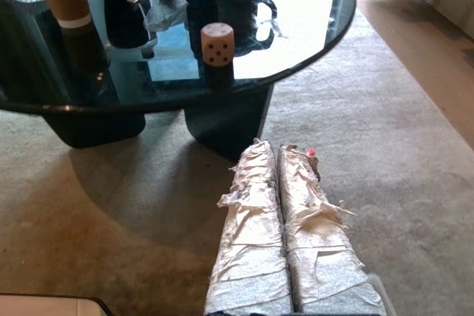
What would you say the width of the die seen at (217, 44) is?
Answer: About 5.2 cm.
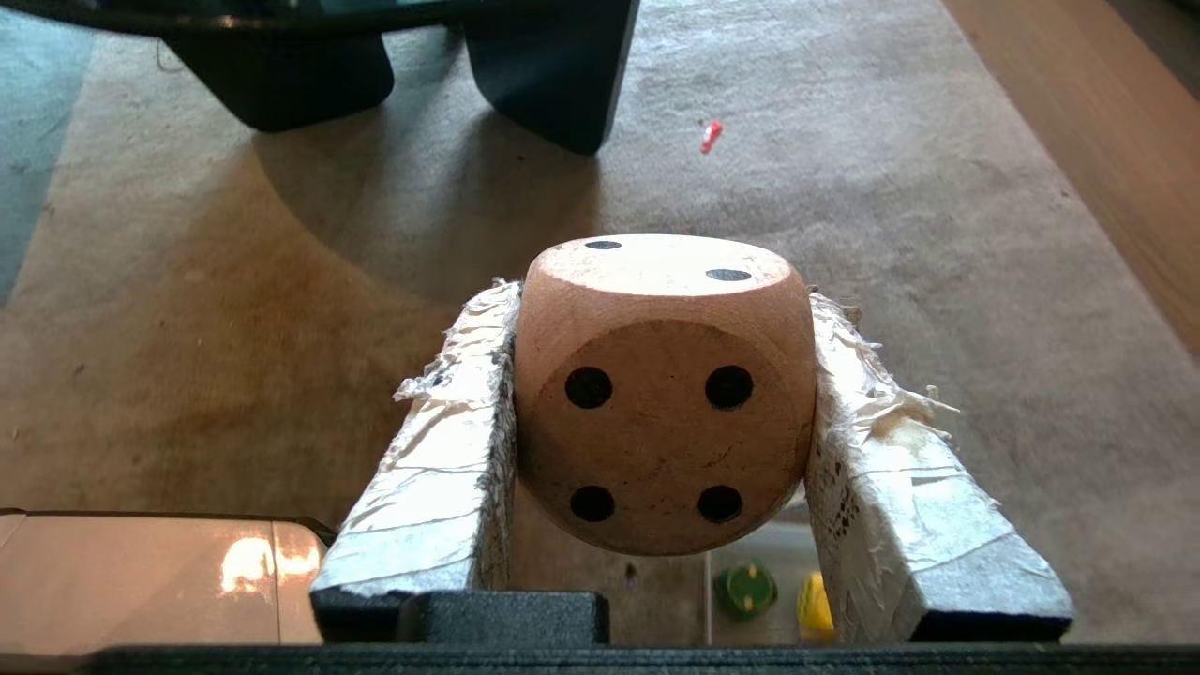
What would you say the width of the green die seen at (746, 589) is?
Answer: About 5.9 cm.
